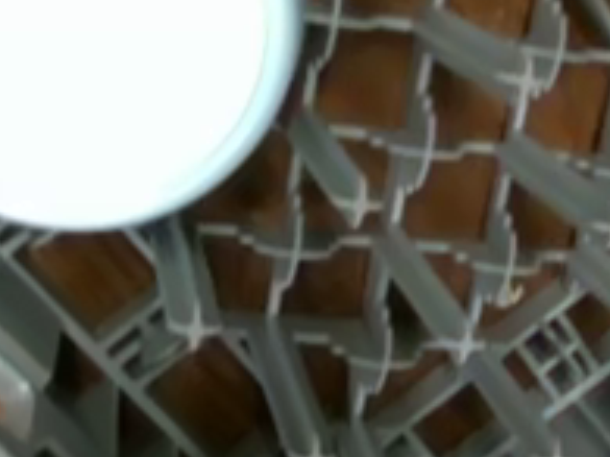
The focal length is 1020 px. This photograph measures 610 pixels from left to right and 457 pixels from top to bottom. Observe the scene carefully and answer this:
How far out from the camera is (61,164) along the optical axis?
241 millimetres

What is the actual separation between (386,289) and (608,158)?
3.63 inches

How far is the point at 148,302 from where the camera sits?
0.349 meters

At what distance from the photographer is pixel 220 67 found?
0.237 meters

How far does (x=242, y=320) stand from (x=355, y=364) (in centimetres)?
4.5

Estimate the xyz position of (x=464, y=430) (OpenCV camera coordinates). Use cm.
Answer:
(6.3, 7.9, 39.6)

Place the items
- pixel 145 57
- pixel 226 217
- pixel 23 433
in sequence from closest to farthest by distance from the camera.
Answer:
pixel 145 57
pixel 23 433
pixel 226 217

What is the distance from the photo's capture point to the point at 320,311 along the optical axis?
36.6cm

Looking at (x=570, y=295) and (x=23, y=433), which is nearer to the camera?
(x=23, y=433)

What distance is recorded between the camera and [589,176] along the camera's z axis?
1.159 ft

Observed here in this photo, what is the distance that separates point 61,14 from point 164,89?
2.8 centimetres

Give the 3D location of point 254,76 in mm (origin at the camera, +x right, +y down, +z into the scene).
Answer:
(-11, -35, 239)

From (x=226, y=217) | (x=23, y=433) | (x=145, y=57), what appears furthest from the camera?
(x=226, y=217)

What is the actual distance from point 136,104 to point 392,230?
5.25 inches

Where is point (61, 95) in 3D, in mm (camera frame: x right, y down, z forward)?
(-54, -30, 235)

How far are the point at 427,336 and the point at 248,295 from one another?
0.066 metres

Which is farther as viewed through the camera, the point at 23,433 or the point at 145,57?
the point at 23,433

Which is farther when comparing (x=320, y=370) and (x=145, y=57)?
(x=320, y=370)

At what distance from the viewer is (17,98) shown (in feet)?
0.768

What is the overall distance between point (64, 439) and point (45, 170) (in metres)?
0.093

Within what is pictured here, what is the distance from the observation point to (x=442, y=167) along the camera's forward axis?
35.3 cm

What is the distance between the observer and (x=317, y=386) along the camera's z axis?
37.4 centimetres

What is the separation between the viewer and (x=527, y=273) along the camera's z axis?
0.369 metres
